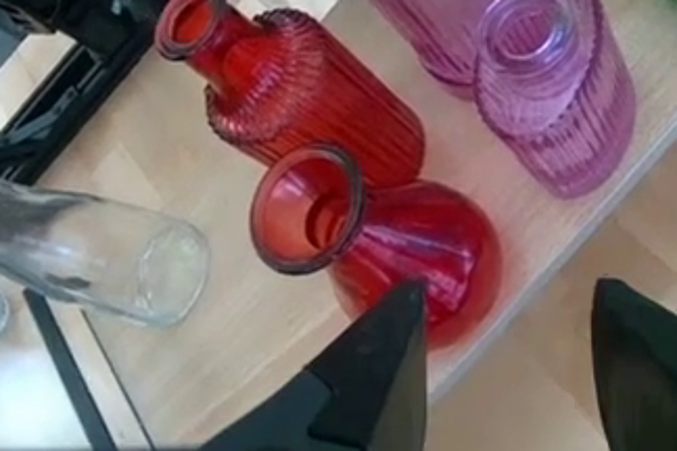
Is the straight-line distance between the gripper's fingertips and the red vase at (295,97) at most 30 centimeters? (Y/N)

Y

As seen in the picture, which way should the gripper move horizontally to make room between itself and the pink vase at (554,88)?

left

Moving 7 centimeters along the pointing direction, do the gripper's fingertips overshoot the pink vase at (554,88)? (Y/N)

N

